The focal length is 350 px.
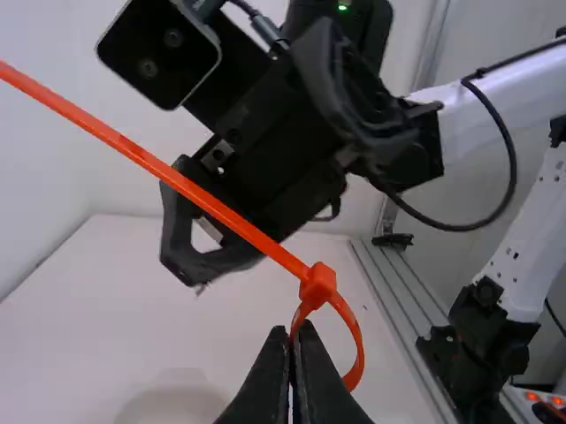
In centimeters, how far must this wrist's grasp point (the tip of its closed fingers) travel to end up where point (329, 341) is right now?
53.0

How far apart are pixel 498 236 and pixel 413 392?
68.1 centimetres

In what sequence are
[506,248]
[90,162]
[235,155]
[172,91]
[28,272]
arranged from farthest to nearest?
[90,162] → [28,272] → [506,248] → [235,155] → [172,91]

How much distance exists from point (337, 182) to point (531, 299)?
1.136 feet

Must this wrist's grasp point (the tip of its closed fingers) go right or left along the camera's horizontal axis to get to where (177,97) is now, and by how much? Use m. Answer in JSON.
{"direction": "left", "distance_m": 0.053}

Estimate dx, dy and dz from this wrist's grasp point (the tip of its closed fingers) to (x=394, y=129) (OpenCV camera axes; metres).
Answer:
(0.044, -0.071, 0.053)

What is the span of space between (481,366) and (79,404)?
504mm

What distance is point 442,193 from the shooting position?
0.938 m

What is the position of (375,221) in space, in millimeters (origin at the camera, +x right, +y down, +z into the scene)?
(236, 16, 962)

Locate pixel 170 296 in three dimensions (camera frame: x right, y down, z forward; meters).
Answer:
(-0.224, 0.151, 0.640)

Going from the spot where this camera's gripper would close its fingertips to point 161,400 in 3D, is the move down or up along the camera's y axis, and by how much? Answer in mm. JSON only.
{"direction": "down", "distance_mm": 192}

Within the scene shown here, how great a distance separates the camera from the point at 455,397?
0.458 meters

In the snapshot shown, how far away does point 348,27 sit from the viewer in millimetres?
223

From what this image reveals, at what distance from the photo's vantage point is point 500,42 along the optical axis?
79.6 centimetres

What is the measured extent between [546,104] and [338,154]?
0.752 ft

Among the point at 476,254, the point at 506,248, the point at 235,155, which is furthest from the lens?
the point at 476,254

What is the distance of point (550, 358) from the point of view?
3.935 ft

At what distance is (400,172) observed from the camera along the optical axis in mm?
254

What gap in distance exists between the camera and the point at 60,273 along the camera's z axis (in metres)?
0.655

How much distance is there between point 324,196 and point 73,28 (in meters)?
0.845

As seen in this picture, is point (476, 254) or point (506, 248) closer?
point (506, 248)

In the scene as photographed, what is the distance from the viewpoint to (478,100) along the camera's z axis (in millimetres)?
270

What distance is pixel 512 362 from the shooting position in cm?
39.6

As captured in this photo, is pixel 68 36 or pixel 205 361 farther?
pixel 68 36

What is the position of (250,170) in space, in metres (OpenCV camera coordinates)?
(-0.021, -0.023, 0.180)

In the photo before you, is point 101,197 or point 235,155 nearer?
point 235,155

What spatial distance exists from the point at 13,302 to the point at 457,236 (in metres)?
1.041
